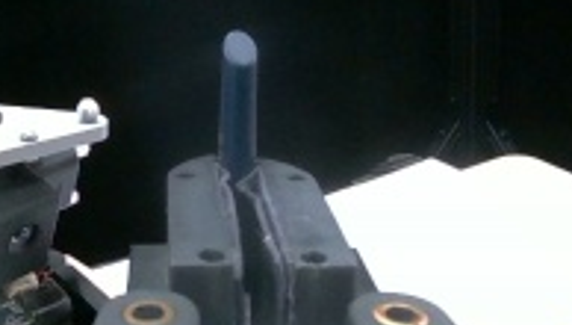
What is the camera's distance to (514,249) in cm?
50.6

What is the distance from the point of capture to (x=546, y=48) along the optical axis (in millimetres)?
1404

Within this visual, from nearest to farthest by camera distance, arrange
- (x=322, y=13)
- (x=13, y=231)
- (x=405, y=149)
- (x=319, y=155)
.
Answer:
1. (x=13, y=231)
2. (x=322, y=13)
3. (x=319, y=155)
4. (x=405, y=149)

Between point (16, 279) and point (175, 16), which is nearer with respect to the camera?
point (16, 279)

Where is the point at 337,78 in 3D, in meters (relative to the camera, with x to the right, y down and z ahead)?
(0.113, -0.196, 1.542)

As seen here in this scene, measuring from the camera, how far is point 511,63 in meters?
1.487

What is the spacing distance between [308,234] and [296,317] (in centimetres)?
1.2

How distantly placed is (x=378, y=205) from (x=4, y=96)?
88.6cm

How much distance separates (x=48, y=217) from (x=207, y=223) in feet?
0.335

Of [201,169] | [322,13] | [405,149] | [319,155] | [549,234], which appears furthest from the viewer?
[405,149]

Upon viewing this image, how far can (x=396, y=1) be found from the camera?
1.560m

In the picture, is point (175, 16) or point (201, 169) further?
point (175, 16)

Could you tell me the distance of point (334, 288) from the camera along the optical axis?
0.079 metres

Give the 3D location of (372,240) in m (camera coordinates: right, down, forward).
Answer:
(0.067, 0.063, 0.535)

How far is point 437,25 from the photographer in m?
1.642

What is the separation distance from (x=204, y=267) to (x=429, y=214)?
1.650 ft

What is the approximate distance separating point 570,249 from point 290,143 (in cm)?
106.0

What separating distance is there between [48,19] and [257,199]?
3.962ft

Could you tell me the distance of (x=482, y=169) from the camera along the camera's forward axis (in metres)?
0.669

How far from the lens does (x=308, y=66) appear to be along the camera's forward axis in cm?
149.4

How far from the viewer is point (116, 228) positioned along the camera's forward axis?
1.400m

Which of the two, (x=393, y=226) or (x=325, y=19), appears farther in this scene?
(x=325, y=19)

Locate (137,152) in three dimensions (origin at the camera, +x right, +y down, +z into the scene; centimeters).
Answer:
(-32.4, -2.2, 135.9)
